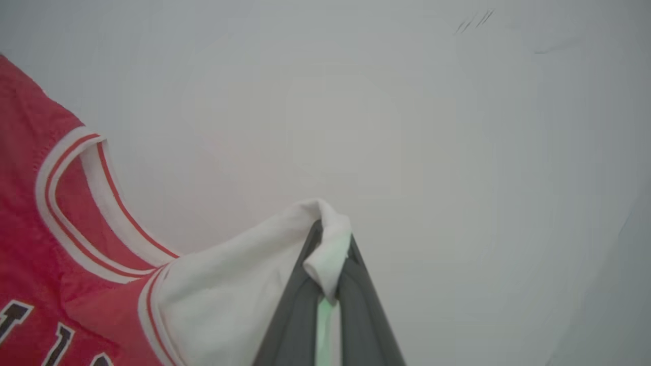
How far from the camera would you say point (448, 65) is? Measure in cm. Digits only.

32.8

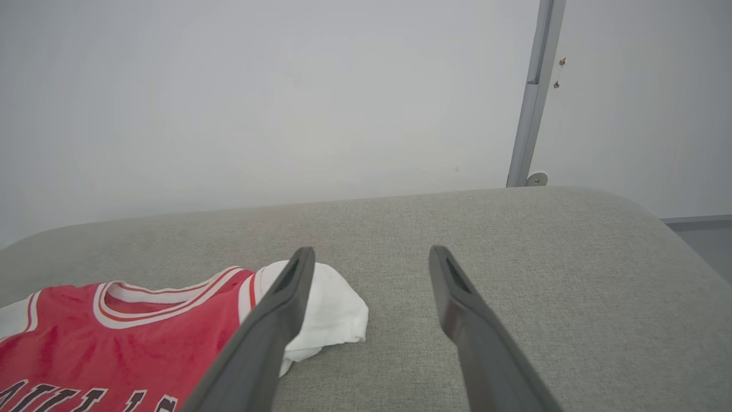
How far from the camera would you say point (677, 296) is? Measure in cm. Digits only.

24.3

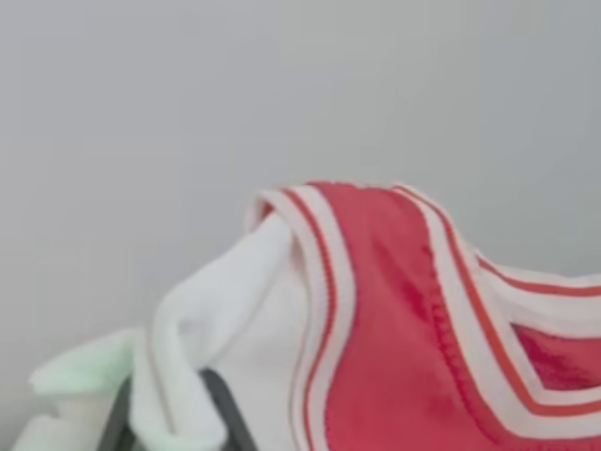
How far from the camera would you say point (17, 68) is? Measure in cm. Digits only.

40.0

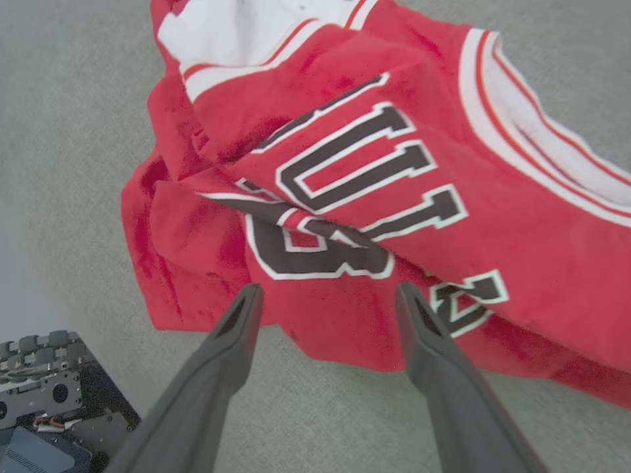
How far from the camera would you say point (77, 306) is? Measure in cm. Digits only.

21.4

